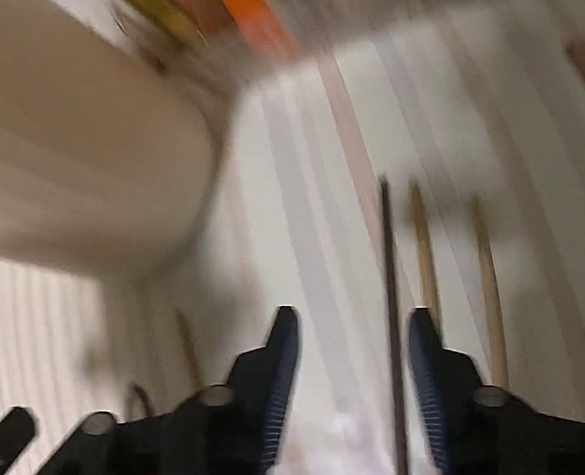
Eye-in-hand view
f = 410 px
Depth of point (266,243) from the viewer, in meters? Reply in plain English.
Looking through the camera, point (266,243) is about 0.260 m away.
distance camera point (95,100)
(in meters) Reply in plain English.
Point (95,100) appears at a camera distance of 0.190 m.
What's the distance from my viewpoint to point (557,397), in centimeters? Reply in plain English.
From the lens, point (557,397) is about 17.0 cm away.
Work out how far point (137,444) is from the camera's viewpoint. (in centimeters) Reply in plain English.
Along the camera's viewing axis, point (137,444) is 7.4 cm out.
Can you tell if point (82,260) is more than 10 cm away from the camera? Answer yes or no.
yes
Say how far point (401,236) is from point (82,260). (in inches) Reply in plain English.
The actual distance between point (401,236) and point (82,260) is close to 7.7 in.
